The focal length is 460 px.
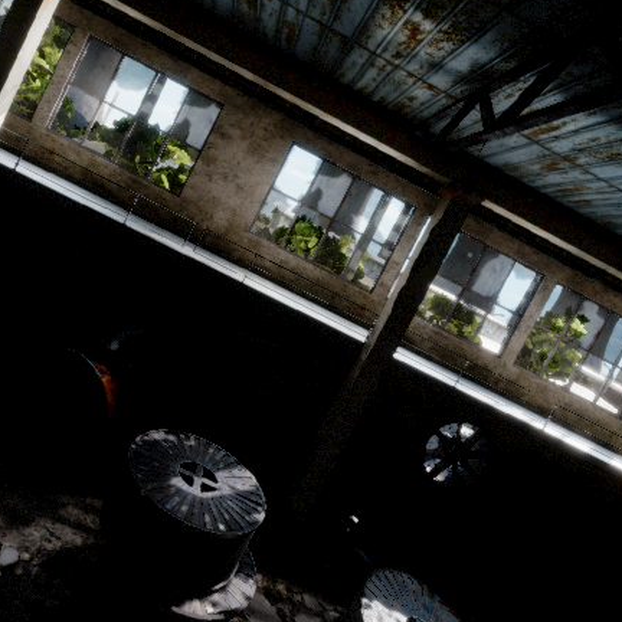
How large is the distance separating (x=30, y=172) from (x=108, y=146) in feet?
63.7

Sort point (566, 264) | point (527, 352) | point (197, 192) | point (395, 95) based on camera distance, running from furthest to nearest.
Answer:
point (527, 352) → point (566, 264) → point (197, 192) → point (395, 95)

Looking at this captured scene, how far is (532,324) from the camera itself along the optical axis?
44.1ft

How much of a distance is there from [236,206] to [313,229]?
15709 millimetres

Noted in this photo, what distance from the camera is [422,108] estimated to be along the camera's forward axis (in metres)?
10.8

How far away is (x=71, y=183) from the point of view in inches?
429

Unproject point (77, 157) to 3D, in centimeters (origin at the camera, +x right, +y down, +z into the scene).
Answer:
(-593, -391, 1079)

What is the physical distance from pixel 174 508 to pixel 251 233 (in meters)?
7.46

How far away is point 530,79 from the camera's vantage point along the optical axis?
779 centimetres

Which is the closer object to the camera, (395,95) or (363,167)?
(395,95)

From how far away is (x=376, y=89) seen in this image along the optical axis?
10.8m

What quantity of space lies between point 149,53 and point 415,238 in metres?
8.34

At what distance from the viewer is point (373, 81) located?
10.4 meters

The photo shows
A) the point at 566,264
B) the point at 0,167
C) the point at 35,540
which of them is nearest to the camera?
the point at 35,540

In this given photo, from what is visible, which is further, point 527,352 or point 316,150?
point 527,352

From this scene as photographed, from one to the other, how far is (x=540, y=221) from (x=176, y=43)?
931 centimetres

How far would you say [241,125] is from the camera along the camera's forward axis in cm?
1120

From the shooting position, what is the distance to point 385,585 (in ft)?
26.1

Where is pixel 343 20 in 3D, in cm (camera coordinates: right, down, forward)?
(62, -567, 840)

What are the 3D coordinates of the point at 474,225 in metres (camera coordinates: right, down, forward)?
(4.34, -2.41, 12.62)

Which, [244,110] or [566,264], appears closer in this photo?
[244,110]

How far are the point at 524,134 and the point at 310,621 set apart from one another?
9.99m

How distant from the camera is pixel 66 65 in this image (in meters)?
10.3
